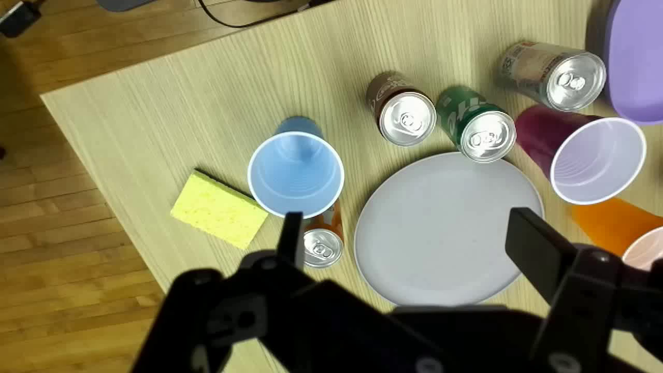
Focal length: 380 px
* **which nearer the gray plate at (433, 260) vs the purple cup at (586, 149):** The purple cup.
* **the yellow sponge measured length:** 108mm.
